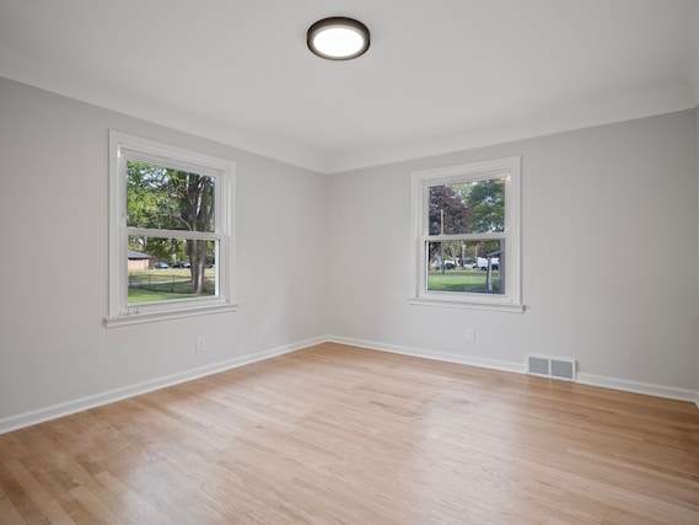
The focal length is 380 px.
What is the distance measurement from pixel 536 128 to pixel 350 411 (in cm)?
319

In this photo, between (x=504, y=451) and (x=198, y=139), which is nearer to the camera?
(x=504, y=451)

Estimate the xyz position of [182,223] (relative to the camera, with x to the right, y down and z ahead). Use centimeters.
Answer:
(-165, -39, 369)

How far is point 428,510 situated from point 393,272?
10.4 feet

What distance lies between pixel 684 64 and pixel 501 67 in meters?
1.30

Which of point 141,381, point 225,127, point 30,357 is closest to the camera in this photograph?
point 30,357

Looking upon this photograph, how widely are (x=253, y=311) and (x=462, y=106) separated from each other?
10.0ft

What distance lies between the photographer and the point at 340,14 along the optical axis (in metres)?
2.18

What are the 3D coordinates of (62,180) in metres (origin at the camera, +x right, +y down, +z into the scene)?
(-2.16, -0.62, 2.79)

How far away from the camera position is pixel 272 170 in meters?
4.53

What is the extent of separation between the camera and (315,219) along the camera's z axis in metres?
5.17

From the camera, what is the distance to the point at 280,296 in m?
4.66

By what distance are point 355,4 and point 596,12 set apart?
138cm

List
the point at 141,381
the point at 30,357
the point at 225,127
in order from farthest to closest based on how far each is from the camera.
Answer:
the point at 225,127 → the point at 141,381 → the point at 30,357

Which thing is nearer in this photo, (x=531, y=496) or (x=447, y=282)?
(x=531, y=496)

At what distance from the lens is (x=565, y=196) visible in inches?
143

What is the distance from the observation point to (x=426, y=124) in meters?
4.00

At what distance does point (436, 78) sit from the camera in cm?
296

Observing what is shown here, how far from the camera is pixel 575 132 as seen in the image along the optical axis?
3.57 meters

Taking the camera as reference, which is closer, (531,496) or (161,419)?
(531,496)

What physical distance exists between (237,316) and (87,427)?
1737 millimetres

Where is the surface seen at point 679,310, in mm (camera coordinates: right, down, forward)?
(2711, 393, 3135)

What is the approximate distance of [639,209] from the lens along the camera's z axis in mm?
3294
